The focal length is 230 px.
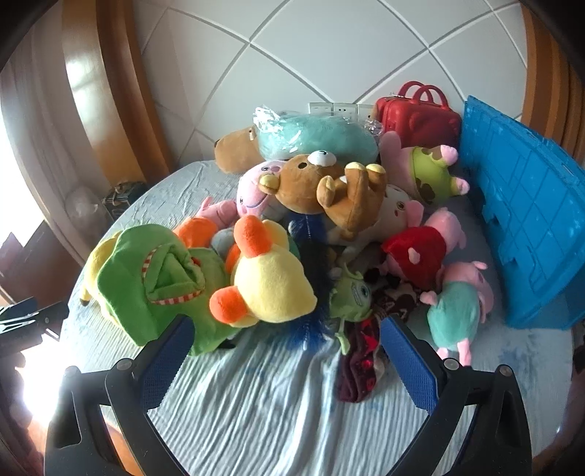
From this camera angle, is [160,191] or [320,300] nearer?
[320,300]

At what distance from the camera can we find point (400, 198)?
382 millimetres

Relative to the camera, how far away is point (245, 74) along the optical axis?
60.8cm

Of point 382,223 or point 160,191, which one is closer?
point 382,223

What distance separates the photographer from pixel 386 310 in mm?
281

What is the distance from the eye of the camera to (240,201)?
44.5cm

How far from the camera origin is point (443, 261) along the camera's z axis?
38.9 centimetres

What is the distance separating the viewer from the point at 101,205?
3.300 ft

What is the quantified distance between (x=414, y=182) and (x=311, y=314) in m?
0.337

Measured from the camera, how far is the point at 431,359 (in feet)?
0.219

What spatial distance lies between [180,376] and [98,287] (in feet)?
0.646

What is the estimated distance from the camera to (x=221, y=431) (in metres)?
0.241

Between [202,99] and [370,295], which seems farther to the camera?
[202,99]

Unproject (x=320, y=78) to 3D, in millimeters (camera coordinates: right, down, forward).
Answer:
(108, -576, 589)

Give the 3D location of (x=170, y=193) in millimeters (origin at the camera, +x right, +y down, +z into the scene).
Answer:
(-406, -198, 691)

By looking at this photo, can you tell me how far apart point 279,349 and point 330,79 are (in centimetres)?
78.5

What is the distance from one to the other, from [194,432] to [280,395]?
0.500ft

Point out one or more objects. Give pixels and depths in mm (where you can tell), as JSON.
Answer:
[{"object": "blue crate", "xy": [527, 227]}, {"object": "teal dress", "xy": [457, 311], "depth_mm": 238}, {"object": "brown bear", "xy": [329, 190], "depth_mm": 284}, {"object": "yellow duck plush", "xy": [271, 282], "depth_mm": 202}]
